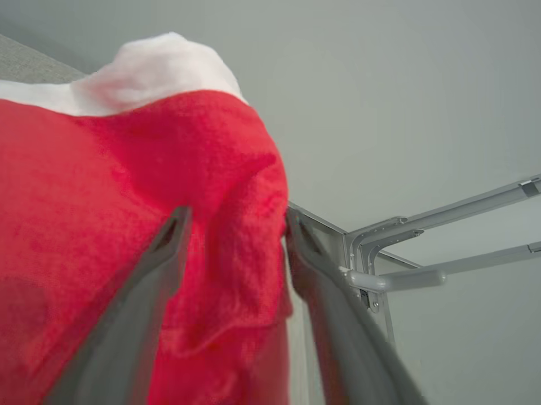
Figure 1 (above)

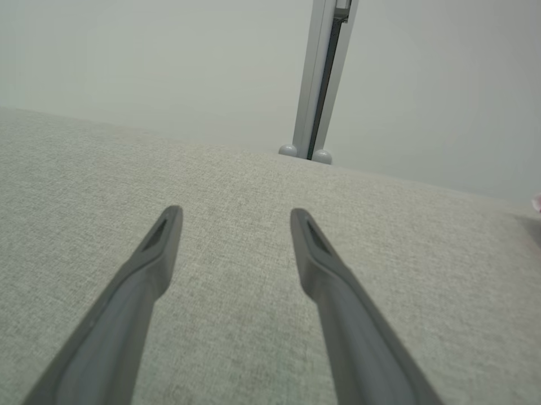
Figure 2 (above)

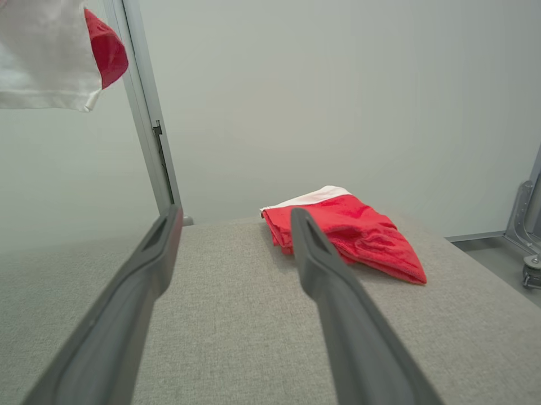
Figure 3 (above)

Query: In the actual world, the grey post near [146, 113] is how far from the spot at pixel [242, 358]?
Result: about 565 mm
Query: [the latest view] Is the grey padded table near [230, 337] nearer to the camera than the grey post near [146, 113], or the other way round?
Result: the grey padded table
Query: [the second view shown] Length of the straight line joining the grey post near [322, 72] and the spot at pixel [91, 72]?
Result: about 525 mm
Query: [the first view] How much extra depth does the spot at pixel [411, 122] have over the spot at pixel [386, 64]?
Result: about 76 mm
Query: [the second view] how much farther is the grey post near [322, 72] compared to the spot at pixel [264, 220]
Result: about 299 mm
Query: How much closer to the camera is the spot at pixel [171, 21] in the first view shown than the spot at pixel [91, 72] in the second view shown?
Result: 241 mm
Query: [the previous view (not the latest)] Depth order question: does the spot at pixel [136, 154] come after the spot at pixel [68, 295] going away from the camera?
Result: yes
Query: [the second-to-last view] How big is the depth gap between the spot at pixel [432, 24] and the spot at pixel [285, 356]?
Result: about 288 mm
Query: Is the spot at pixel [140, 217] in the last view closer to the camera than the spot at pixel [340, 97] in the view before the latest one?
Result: no
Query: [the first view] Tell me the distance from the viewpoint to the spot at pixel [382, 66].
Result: about 404 mm
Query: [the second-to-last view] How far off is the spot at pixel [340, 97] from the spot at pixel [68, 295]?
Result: about 491 mm
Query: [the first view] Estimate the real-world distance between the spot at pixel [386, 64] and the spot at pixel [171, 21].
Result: about 302 mm
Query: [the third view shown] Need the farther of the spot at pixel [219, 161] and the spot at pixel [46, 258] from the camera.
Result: the spot at pixel [219, 161]
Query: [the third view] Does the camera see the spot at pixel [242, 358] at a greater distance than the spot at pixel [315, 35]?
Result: no
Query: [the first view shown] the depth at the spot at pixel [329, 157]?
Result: about 563 mm
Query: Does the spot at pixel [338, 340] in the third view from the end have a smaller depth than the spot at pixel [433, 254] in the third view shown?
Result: yes
